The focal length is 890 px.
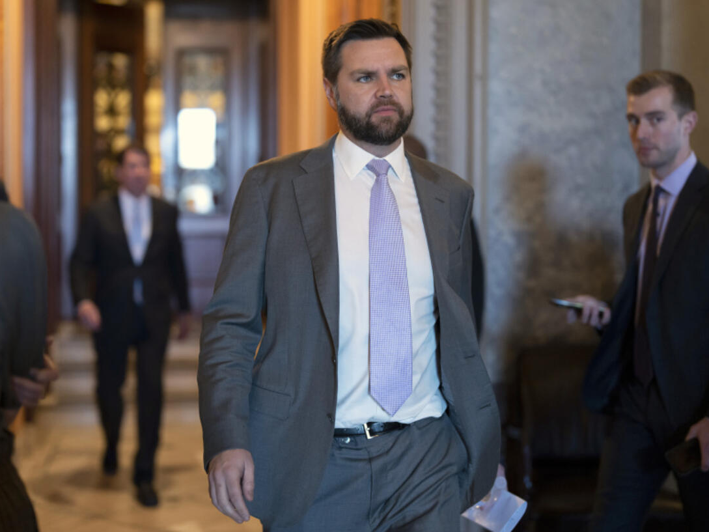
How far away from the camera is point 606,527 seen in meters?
2.81

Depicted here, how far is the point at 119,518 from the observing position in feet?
15.5

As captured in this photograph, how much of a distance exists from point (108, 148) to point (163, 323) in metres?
5.87

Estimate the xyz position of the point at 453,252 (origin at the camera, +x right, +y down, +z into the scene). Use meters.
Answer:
(0.24, -0.03, 2.12)

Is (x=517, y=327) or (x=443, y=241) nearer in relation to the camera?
(x=443, y=241)

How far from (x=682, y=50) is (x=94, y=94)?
25.7ft

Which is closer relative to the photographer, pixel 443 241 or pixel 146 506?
pixel 443 241

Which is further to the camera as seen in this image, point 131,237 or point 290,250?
point 131,237

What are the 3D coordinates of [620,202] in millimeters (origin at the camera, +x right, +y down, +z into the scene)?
(1260, -300, 4202)

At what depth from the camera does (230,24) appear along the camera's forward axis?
10331 millimetres

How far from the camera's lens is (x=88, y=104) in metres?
10.1

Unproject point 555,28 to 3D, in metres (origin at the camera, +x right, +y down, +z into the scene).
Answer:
(0.93, -1.10, 4.10)

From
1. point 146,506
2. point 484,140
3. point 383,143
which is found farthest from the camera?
point 146,506

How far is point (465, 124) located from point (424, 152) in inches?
17.1

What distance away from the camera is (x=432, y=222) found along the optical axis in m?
2.09

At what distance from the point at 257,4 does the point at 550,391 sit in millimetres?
7641

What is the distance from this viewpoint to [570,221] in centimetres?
417

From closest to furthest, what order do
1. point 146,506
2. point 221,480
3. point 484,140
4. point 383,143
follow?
point 221,480, point 383,143, point 484,140, point 146,506

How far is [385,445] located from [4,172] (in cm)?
530

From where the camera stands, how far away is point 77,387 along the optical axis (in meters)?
7.76

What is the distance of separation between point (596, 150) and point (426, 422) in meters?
2.51

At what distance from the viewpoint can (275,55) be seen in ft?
30.8

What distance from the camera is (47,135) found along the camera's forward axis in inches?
287
